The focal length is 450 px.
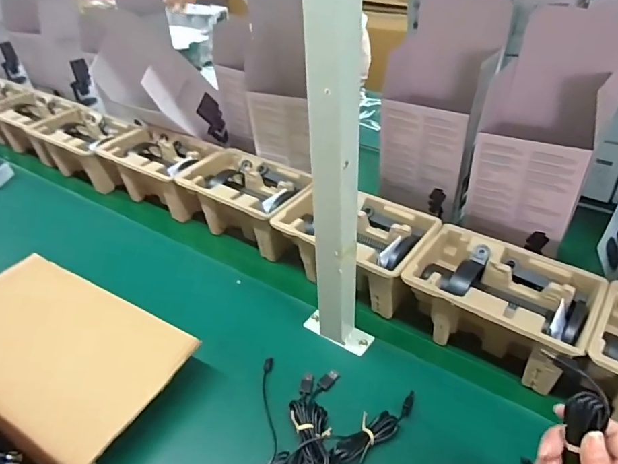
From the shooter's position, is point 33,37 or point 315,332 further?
point 33,37

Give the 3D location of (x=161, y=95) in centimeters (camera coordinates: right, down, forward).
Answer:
(-27.4, -25.3, 85.9)

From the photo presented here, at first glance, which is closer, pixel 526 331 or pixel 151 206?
pixel 526 331

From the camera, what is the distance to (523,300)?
0.573 m

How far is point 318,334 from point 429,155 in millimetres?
352

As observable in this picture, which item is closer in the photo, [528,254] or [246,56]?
[528,254]

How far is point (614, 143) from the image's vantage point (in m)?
0.773

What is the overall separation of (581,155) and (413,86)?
33.8 centimetres

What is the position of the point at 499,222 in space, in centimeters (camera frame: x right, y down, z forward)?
(29.8, -1.4, 68.6)

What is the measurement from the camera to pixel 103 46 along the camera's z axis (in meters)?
0.891

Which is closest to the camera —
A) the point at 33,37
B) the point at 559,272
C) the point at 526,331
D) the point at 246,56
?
the point at 526,331

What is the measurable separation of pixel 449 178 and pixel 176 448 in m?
0.572

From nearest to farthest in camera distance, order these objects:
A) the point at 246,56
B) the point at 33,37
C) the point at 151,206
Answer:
the point at 246,56, the point at 151,206, the point at 33,37

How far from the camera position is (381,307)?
648mm

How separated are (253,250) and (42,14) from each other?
0.825 metres

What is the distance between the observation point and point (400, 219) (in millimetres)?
691

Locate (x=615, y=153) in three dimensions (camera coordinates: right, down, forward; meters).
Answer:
(0.551, -0.139, 0.789)

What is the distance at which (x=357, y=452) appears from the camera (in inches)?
19.11

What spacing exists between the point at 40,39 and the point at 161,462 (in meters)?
1.112

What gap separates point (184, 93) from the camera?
0.902 meters

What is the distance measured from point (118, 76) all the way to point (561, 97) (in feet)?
2.648

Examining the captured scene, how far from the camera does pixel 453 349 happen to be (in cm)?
61.8

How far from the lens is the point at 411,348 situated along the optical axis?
623 mm
